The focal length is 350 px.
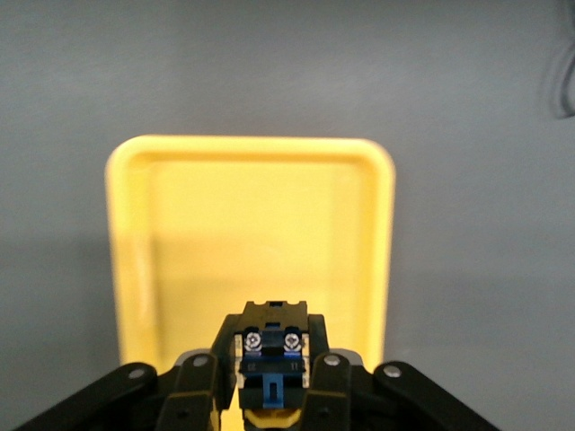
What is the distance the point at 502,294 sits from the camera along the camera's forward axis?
390mm

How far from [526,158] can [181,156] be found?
355mm

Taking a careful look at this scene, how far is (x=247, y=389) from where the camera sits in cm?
13.7

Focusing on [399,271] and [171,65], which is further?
[399,271]

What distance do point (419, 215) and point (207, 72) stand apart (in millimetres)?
259

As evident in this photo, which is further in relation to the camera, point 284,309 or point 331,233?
point 331,233

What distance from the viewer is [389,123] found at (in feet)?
1.15

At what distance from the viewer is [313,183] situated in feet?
1.17

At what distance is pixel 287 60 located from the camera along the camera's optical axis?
334 mm

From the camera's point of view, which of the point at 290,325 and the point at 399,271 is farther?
the point at 399,271

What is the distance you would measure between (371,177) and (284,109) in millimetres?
109

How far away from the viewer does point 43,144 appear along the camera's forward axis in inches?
13.32

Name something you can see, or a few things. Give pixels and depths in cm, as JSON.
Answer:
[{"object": "yellow tray", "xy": [179, 233], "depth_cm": 35.8}, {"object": "button", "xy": [272, 346], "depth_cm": 13.8}]

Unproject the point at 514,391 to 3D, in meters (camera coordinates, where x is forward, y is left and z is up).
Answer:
(0.415, -0.271, -0.210)

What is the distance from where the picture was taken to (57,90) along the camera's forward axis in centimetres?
33.0

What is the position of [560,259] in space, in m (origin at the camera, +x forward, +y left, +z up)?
(0.386, -0.303, -0.047)

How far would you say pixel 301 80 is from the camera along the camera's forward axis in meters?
0.34

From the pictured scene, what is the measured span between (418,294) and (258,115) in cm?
25.9
